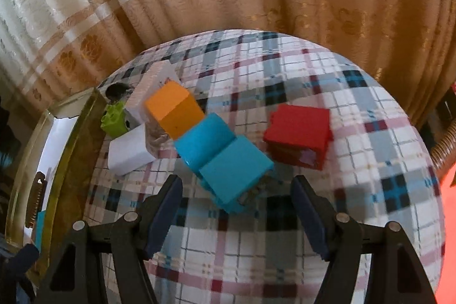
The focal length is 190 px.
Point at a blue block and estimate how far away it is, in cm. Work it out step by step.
Location: (237, 168)
Edge pixels: (212, 190), (259, 149)
Size in pixels = sqrt((259 - 212)^2 + (190 - 149)^2) = 62 px
Physical size: about 3.8 cm
Depth = focal length * physical size / size in pixels = 190 * 3.8 / 62 = 11.6 cm
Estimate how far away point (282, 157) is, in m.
0.133
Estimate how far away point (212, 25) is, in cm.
32.6
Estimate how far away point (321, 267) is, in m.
0.086
